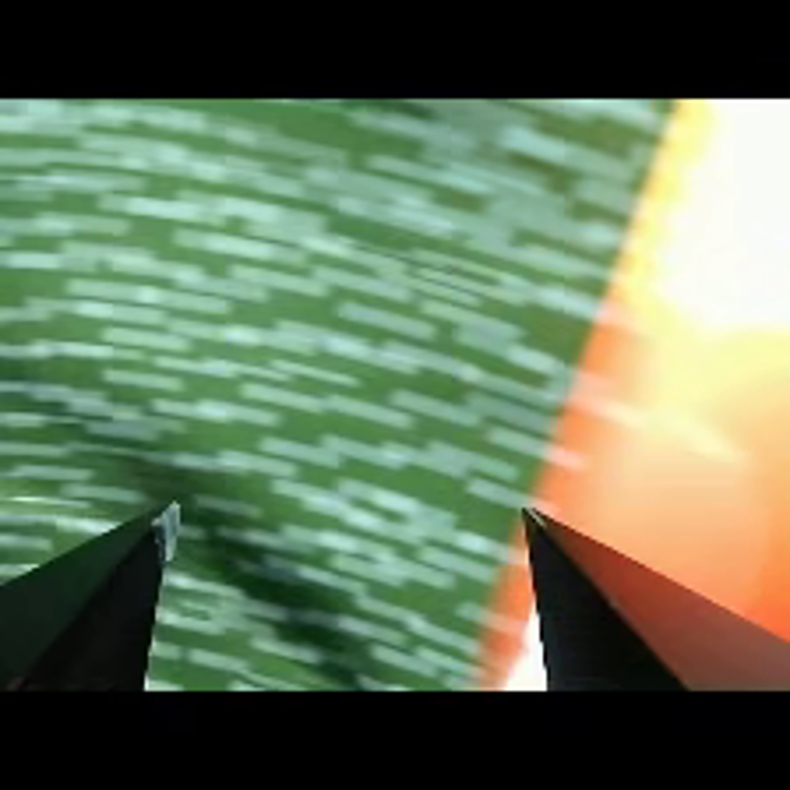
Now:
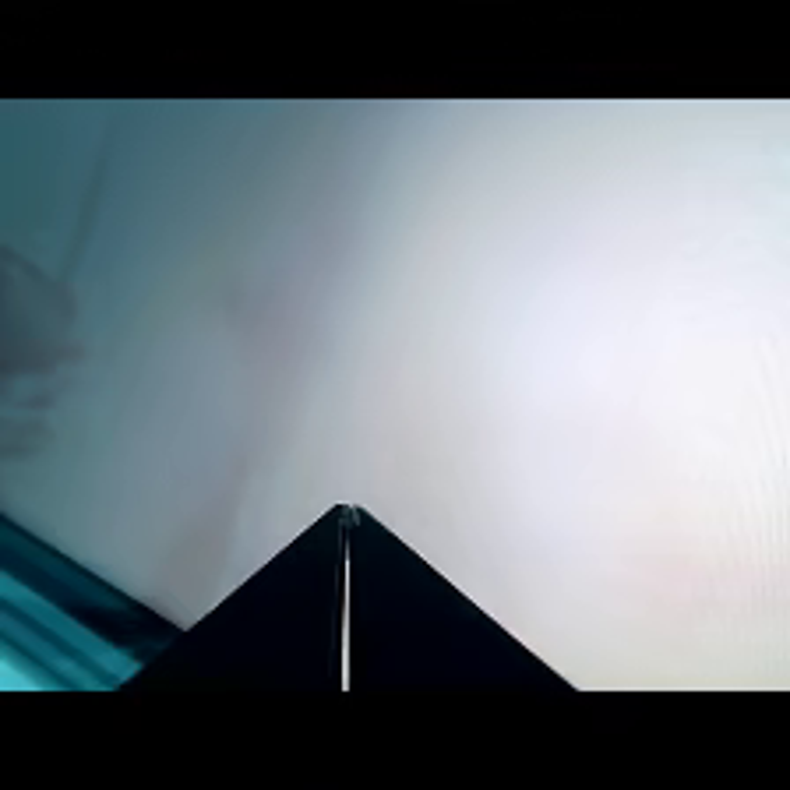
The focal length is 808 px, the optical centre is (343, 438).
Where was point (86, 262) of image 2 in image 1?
out of view
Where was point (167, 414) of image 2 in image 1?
out of view
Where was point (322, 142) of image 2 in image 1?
out of view
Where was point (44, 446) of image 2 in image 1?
out of view
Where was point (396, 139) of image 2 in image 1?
out of view
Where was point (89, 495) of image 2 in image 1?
out of view
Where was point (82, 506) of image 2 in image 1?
out of view
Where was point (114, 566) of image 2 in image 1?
out of view
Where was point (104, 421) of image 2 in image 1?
out of view
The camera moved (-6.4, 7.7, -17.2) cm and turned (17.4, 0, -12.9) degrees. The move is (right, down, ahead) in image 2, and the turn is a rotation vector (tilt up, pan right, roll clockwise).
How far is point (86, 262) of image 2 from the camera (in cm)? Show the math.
In image 1: out of view, so can't triangulate
Depth ~ 50.0 cm
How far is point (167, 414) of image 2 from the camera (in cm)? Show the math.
In image 1: out of view, so can't triangulate
Depth ~ 49.2 cm
